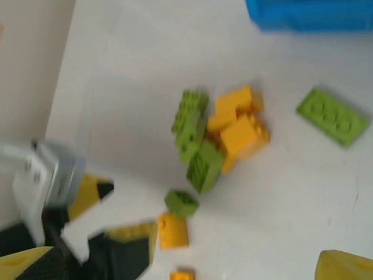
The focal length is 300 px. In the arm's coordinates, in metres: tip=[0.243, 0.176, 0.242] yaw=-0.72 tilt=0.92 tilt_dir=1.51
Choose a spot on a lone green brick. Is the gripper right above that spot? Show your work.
Lone green brick: pixel (331, 115)
Where the gripper would land: (349, 234)
Offset right in the picture ≈ -0.002 m
Offset up in the picture ≈ 0.114 m
Picture right, in the arm's axes = (cos(yaw), sin(yaw)) = (cos(-0.72), sin(-0.72)) = (0.752, -0.659)
Picture up, in the arm's axes = (-sin(yaw), cos(yaw)) = (0.659, 0.752)
Move = offset right · picture right + offset up · picture up = -0.002 · (0.752, -0.659) + 0.114 · (0.659, 0.752) = (0.074, 0.087) m
Target = tip + move = (0.243, 0.176) + (0.074, 0.087) = (0.317, 0.263) m
Distance to move = √(0.074² + 0.087²) = 0.114 m
Lined up (within 0.02 m)? 0.114 ≥ 0.02, so no
